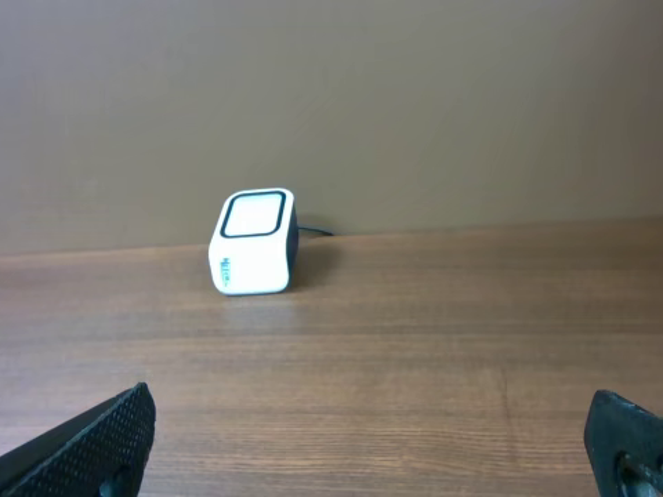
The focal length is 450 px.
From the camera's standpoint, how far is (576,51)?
1.639 feet

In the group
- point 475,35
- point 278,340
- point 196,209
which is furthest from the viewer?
point 196,209

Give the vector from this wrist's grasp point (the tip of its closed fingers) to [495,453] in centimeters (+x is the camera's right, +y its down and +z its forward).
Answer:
(10.2, 10.4, 19.8)

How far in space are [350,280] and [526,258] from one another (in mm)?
213

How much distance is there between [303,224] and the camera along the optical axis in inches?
25.86

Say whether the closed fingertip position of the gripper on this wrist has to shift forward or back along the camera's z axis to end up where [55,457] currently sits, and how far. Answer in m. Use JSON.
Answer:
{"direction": "back", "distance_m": 0.025}

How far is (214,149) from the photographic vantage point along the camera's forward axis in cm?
62.7

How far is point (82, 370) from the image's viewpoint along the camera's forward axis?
449mm

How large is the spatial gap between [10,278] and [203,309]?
0.35m

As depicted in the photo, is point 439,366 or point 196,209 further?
point 196,209

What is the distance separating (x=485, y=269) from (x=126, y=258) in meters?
0.51

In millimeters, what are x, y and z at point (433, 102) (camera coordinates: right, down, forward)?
(128, -183, 552)

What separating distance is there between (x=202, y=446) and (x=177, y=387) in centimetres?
8.1

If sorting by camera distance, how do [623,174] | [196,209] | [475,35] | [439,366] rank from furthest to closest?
[196,209] > [623,174] > [475,35] > [439,366]

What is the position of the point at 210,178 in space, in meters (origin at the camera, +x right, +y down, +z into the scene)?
(-0.169, -0.098, 0.648)

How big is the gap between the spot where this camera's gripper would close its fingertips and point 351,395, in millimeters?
282

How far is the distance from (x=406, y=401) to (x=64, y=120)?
1.953 feet

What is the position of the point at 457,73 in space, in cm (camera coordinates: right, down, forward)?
(15.4, -21.3, 53.2)

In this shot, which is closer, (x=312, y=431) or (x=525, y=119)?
(x=312, y=431)

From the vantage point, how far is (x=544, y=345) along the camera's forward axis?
38.0 centimetres

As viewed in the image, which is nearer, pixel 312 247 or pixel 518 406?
pixel 518 406

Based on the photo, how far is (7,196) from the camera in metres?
0.71

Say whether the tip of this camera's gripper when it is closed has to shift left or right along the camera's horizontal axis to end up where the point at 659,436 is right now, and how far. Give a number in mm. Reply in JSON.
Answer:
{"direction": "right", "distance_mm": 45}

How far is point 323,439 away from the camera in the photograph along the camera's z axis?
1.073 feet

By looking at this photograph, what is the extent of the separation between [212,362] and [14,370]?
20.4 centimetres

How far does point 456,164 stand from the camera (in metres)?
0.58

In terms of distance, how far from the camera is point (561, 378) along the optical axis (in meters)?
0.34
